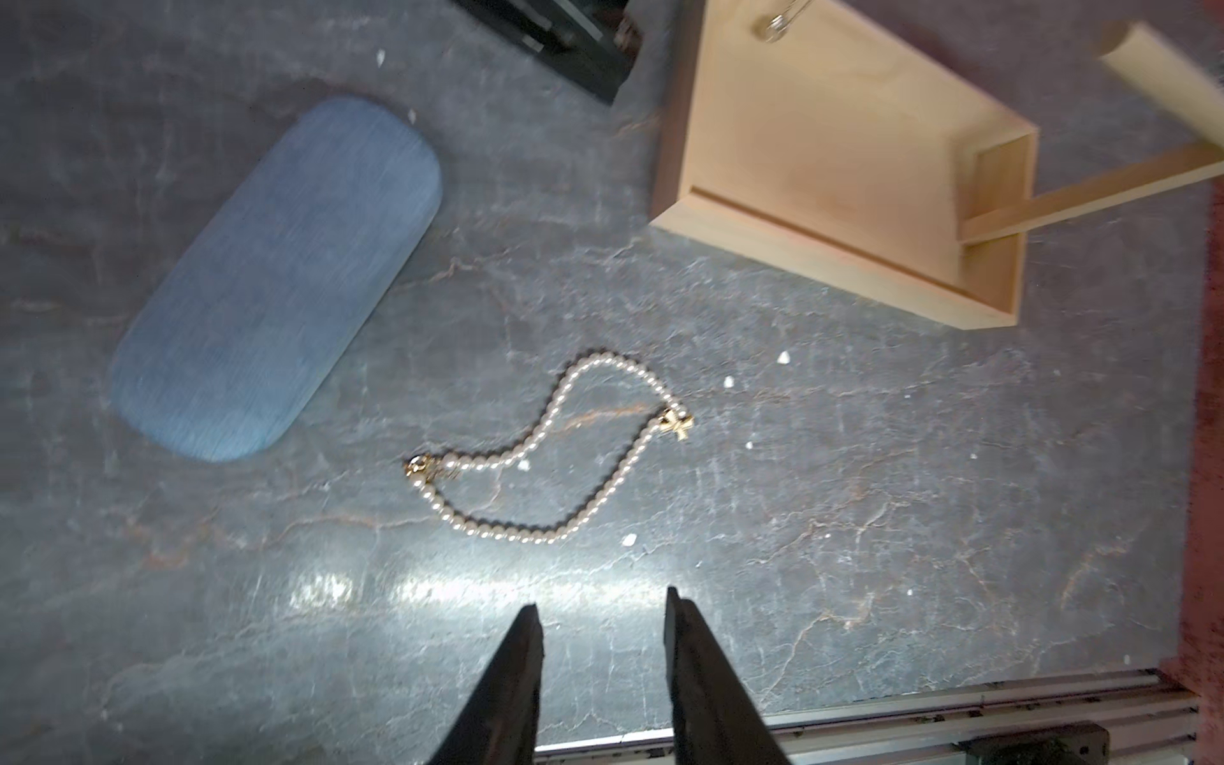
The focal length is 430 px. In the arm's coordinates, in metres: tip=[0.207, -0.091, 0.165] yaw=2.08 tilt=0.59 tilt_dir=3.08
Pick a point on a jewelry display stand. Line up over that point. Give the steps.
Jewelry display stand: at (843, 166)
Going straight down, the gripper lands at: (511, 482)
Offset right in the picture ≈ 0.240 m
Offset up in the picture ≈ 0.203 m
Picture right, in the arm's axes = (cos(yaw), sin(yaw)) = (cos(2.08), sin(2.08)) = (-0.487, 0.873)
Picture up, in the arm's axes = (-sin(yaw), cos(yaw)) = (-0.873, -0.487)
Move = offset right · picture right + offset up · picture up = 0.240 · (-0.487, 0.873) + 0.203 · (-0.873, -0.487) = (-0.294, 0.111) m
Goal = tip + move = (0.207, -0.091) + (-0.294, 0.111) = (-0.087, 0.020) m
Distance to move = √((-0.294)² + 0.111²) = 0.314 m
Lined up before moving (within 0.02 m)? 0.314 ≥ 0.02, so no
